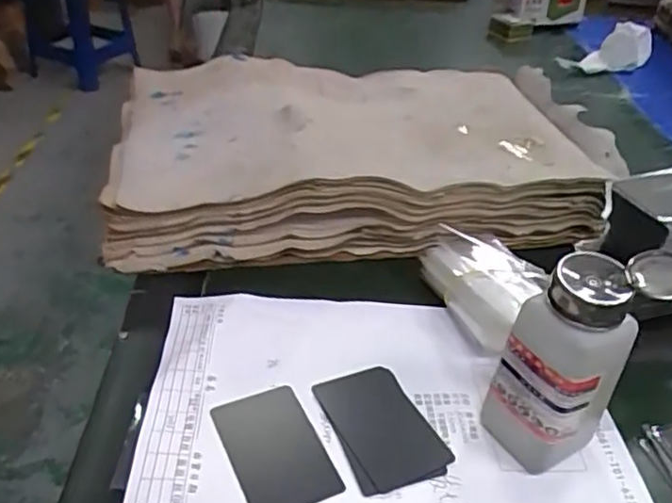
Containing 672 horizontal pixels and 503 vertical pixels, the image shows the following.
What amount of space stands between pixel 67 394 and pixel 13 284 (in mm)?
471

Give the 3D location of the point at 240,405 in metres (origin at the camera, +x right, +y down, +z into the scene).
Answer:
(-0.060, 0.098, 0.404)

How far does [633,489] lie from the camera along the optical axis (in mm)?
369

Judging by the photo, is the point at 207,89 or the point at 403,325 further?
the point at 207,89

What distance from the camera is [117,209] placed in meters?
0.47

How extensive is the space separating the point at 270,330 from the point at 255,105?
238 mm

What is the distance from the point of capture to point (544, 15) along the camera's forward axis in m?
1.37

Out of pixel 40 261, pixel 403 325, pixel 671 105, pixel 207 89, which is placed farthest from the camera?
pixel 40 261

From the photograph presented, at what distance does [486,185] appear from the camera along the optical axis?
521 mm

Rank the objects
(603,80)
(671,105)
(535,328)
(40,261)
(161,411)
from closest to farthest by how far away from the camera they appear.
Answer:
(535,328)
(161,411)
(671,105)
(603,80)
(40,261)

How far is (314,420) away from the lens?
39.8cm

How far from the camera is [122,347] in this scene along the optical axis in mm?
467

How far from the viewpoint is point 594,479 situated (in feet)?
1.23

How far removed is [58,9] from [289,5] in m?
1.85

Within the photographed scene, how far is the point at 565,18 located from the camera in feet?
4.26

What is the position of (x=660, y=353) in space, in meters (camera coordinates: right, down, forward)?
(0.237, 0.075, 0.459)

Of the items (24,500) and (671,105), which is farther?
(24,500)

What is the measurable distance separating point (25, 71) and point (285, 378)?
262.3 cm

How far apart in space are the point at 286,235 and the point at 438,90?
0.953 feet

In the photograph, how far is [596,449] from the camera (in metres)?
0.39

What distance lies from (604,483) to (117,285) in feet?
4.82

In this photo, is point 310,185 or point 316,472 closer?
point 316,472

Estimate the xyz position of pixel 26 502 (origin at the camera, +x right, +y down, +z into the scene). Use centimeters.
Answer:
(-58.0, 47.1, 119.8)
